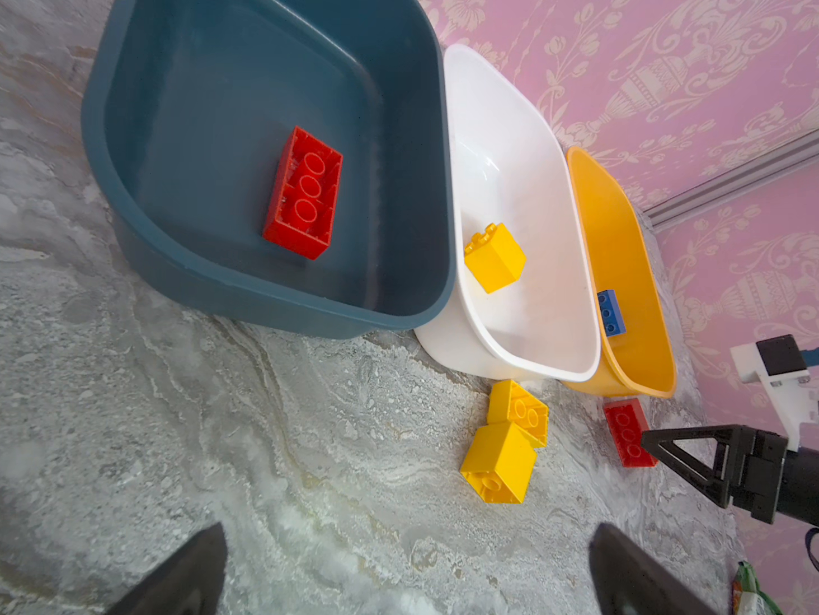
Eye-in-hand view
Moving the white tub at pixel column 522, row 332 toward the dark teal tub at pixel column 208, row 73: is that a move to the left or to the right in this view?
left
For a robot that picked up the dark teal tub at pixel column 208, row 73, which way would it carry it to reach the yellow lego at pixel column 496, row 257, left or right in the frame?
right
do the fingertips undershoot the white tub at pixel column 522, row 332 when the gripper goes 100 millimeters forward? True or false?
true
From the camera's point of view, does the dark teal tub at pixel column 208, row 73 need to move closer or farther to get to the white tub at pixel column 522, row 332?
farther
